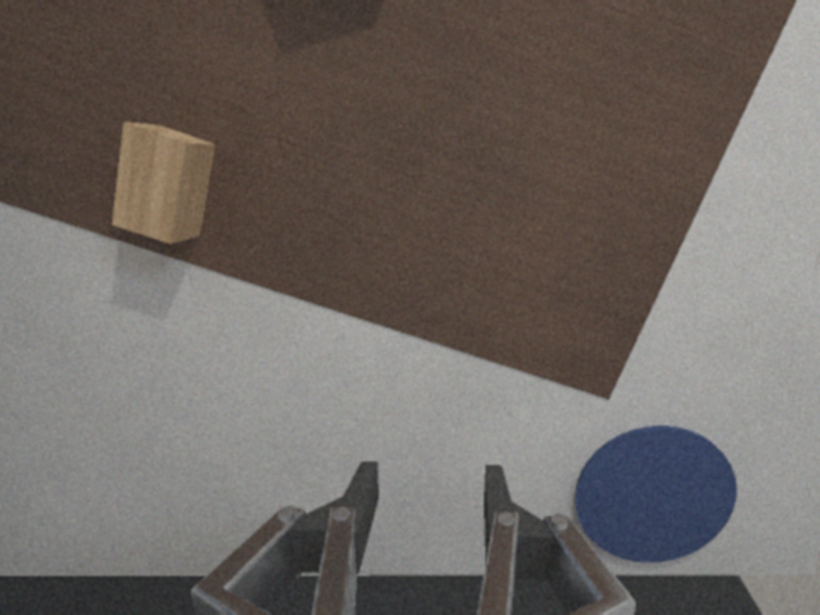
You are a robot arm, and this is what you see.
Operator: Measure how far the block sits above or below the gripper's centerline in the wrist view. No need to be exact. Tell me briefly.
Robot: Approximately 9 cm up.
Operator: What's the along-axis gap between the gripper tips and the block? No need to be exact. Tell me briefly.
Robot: Estimated 12 cm.
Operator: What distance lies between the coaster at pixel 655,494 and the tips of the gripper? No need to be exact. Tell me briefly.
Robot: 21 cm from the fingertips.
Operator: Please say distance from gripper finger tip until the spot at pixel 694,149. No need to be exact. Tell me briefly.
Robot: Around 22 cm, I'd say.
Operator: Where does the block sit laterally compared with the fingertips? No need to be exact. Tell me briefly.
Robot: From here, 14 cm to the left.
